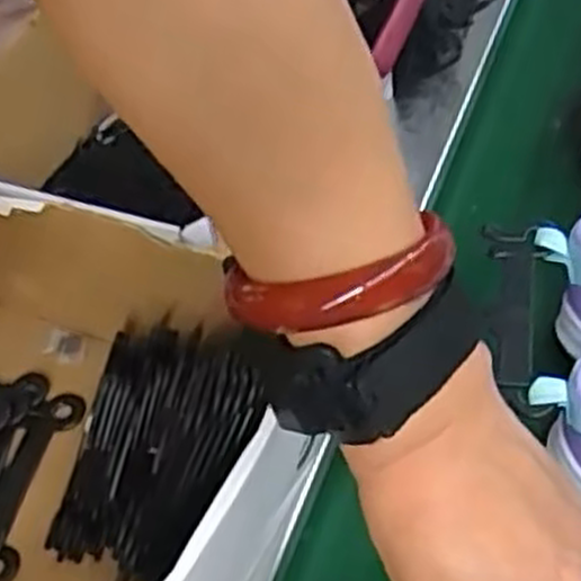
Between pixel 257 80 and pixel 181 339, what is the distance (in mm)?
243

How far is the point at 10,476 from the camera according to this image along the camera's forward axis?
0.453 metres

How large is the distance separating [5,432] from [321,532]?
16.9 cm

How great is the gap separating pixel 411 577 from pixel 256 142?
141 millimetres

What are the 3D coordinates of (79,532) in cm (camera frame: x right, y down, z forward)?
(-9.0, 10.4, 38.7)

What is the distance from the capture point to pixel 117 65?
9.22 inches

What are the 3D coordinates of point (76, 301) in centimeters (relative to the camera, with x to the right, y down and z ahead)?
(-11.2, 0.7, 48.5)

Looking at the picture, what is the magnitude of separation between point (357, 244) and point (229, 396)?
11.8cm

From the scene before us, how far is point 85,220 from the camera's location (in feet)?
1.422

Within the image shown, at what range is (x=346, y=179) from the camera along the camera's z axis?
246 mm

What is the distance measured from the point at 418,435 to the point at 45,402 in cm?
26.2

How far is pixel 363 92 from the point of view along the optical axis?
9.59 inches

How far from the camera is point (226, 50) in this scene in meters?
0.219

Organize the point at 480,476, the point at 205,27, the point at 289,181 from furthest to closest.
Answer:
the point at 480,476 > the point at 289,181 > the point at 205,27

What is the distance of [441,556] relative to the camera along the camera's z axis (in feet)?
0.866

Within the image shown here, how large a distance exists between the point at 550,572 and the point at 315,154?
0.470ft

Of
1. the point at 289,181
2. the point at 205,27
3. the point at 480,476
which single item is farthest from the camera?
the point at 480,476

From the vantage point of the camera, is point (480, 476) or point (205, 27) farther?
point (480, 476)

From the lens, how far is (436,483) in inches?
10.53

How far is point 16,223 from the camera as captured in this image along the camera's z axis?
45.2cm

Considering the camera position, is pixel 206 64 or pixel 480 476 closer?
pixel 206 64

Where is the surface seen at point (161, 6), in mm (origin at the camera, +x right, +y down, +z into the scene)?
(-29, -64, 212)

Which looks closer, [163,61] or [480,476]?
[163,61]
